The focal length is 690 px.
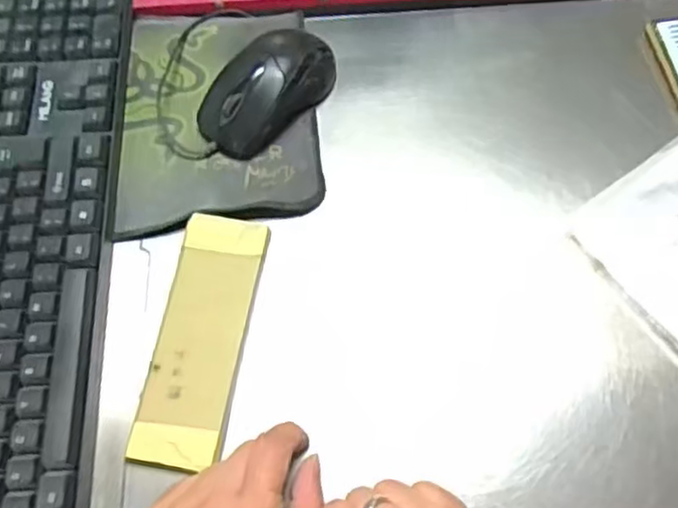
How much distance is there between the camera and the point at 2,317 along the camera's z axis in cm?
41.0

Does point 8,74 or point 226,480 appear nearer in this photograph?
point 226,480

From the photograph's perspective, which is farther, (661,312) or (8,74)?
(8,74)

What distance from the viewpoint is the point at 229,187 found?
46.2 centimetres

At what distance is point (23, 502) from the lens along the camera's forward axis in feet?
1.22

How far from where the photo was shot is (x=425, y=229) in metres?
0.46

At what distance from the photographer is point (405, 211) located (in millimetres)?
466

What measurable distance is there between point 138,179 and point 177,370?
140 mm

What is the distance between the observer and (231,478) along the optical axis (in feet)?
1.16

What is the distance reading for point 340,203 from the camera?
46.3 cm

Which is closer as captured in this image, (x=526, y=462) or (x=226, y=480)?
(x=226, y=480)

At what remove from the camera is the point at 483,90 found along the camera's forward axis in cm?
50.1

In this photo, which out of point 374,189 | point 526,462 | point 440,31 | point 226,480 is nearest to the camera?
point 226,480

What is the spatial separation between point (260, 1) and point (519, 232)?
1.172 ft

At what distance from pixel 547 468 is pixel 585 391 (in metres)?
0.05

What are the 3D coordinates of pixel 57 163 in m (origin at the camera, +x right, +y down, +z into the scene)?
(-0.185, -0.060, 0.450)

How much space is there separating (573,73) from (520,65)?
0.125 ft

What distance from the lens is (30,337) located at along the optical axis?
0.41 meters

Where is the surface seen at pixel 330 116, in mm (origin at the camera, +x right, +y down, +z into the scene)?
(-6, -98, 484)

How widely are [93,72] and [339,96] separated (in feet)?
0.57

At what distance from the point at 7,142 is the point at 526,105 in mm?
361

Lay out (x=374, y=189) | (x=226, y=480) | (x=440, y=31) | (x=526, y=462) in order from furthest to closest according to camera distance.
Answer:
(x=440, y=31) → (x=374, y=189) → (x=526, y=462) → (x=226, y=480)

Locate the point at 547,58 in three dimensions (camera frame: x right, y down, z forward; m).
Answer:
(0.154, -0.144, 0.505)
